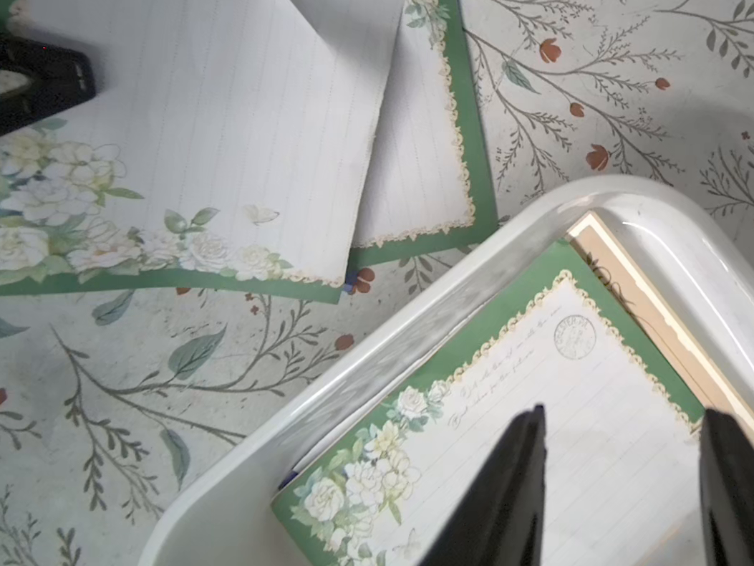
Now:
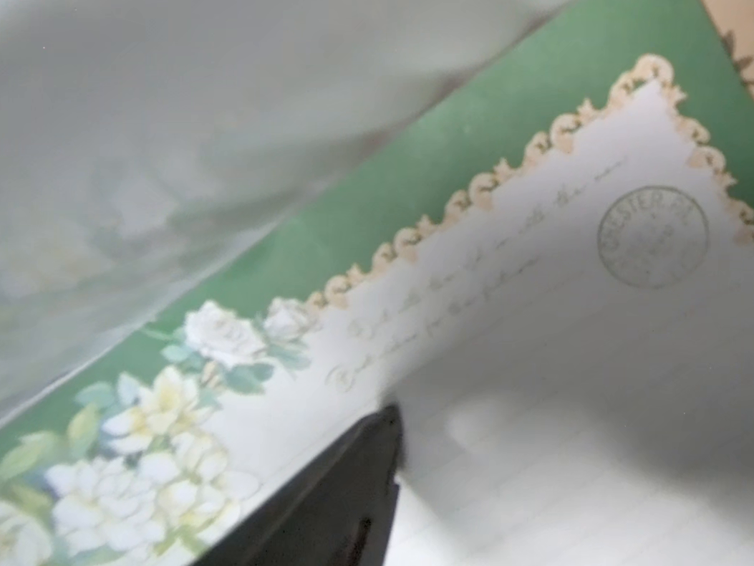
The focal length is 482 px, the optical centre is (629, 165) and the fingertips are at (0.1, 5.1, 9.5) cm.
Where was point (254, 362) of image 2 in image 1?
[420, 416]
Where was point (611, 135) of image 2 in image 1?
[554, 298]
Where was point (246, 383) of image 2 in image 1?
[416, 426]
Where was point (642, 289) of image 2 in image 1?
[574, 359]
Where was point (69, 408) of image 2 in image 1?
[353, 438]
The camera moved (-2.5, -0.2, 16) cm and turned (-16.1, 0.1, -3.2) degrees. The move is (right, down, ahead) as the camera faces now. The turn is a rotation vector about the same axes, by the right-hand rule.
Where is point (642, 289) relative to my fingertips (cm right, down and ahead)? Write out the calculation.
Match in image 1: (574, 359)
Lens distortion: small, but non-square pixels can throw off triangulation
Estimated depth ~ 8.5 cm
Right of the camera ~ 0.2 cm
Down from the camera ~ 2.0 cm
Offset = (right, down, depth) - fingertips = (0.2, 2.0, 8.5) - (0.1, 5.1, 9.5) = (0.1, -3.1, -1.0) cm
Is that point where the fingertips would close? no
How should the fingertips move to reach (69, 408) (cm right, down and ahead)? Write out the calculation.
Match in image 1: (353, 438)
Lens distortion: small
Corrected for the turn = (353, 438) rotated by (16.1, -0.1, 3.2) degrees = (370, 267)
Disparity in x = 370 - 69 = 301 px
Pixels from centre = 370 - 629 = -259 px
Depth = (focal length * move right - pixels from centre * move ahead) / disparity = (482 * (-2.5) - (-259) * 16) / 301 = (-1205 - (-4144)) / 301 = 2939 / 301 = 9.8 cm
Right of the camera ~ -11.4 cm
Down from the camera ~ 4.6 cm
Offset = (right, down, depth) - fingertips = (-11.4, 4.6, 9.8) - (0.1, 5.1, 9.5) = (-11.5, -0.5, 0.3) cm
Is that point where the fingertips would close? no
